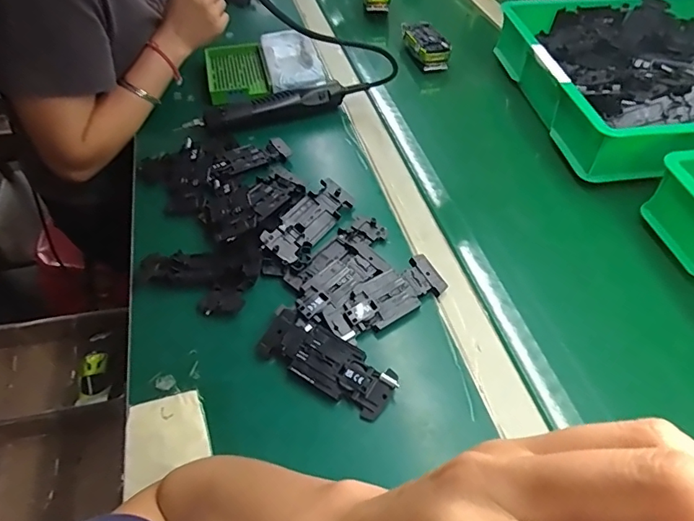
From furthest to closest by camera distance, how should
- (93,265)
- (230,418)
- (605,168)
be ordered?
(93,265), (605,168), (230,418)

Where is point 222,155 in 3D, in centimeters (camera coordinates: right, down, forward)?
(-16.5, -13.9, 65.6)

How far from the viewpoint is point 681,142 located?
1.909ft

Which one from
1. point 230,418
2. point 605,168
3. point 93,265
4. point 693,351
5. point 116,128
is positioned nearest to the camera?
point 230,418

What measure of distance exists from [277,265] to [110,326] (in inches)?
14.03

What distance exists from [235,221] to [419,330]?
0.740ft

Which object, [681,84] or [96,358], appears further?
[96,358]

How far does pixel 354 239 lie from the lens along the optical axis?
547 millimetres

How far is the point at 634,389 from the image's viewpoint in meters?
0.53

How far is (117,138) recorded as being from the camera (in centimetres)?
66.7

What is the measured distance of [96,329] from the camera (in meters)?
0.73

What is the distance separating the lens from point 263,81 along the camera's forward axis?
0.75 meters

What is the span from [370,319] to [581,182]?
353 mm

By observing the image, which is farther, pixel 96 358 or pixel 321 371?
pixel 96 358

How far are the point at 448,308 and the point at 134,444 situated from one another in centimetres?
31.1

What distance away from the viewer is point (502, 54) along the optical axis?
78.7 cm

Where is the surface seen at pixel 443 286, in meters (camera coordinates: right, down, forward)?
(0.099, 0.027, 0.501)

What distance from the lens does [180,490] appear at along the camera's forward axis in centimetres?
28.4

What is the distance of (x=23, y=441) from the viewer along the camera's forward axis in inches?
25.31

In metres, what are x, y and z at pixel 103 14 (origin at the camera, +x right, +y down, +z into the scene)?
(-0.280, -0.283, 0.568)

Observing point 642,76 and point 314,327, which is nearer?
point 314,327

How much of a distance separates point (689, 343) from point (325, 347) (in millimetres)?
380

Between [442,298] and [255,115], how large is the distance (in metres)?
0.37
